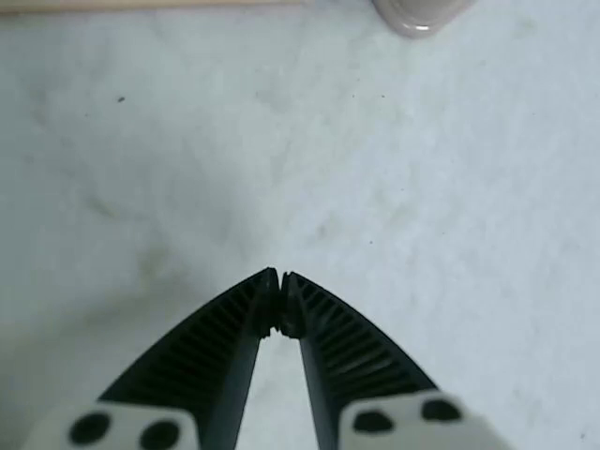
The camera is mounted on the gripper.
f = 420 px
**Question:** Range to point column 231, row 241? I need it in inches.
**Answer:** 6.3

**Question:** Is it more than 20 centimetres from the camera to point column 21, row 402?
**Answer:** No

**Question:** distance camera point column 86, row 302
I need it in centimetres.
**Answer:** 14.1

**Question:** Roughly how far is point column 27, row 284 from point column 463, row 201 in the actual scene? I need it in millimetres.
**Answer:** 181

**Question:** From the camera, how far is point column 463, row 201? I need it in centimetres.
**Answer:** 20.5

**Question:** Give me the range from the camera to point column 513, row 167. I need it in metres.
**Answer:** 0.220

